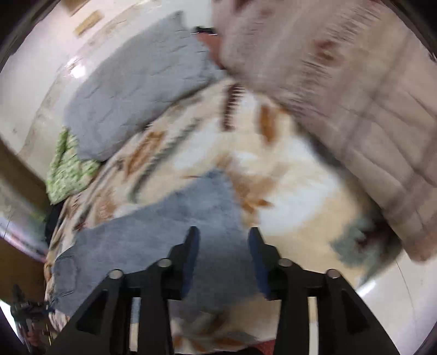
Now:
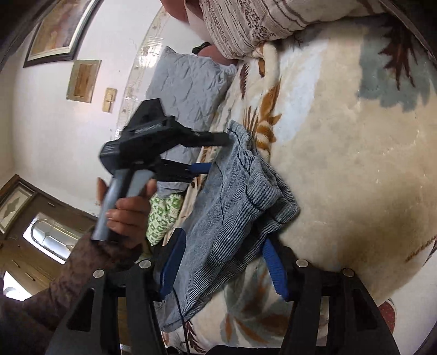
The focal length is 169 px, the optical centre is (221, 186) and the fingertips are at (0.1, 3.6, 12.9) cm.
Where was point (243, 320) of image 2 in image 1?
[195, 339]
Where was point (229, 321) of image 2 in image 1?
[180, 340]
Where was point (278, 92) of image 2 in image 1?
[278, 181]
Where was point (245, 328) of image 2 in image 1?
[197, 345]
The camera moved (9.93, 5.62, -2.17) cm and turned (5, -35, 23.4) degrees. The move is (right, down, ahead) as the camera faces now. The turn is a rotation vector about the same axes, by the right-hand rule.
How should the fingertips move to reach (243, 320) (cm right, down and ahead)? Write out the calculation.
Same point in image 1: (195, 339)
Lens distortion: too large to triangulate
Depth by eye ≈ 11.3 cm
Right of the camera ≈ 1.9 cm
Down from the camera ≈ 11.7 cm
Offset = (right, down, depth) − fingertips = (1.9, 11.7, 11.3) − (0.1, 3.6, 12.9) = (1.8, 8.1, -1.6) cm
Between the fingers? no
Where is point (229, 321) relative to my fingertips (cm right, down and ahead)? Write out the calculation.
Same point in image 1: (180, 340)
Lens distortion: too large to triangulate
Depth by eye ≈ 12.8 cm
Right of the camera ≈ 0.8 cm
Down from the camera ≈ 13.4 cm
Offset = (right, down, depth) − fingertips = (0.8, 13.4, 12.8) − (0.1, 3.6, 12.9) = (0.7, 9.8, -0.1) cm
Between the fingers? no
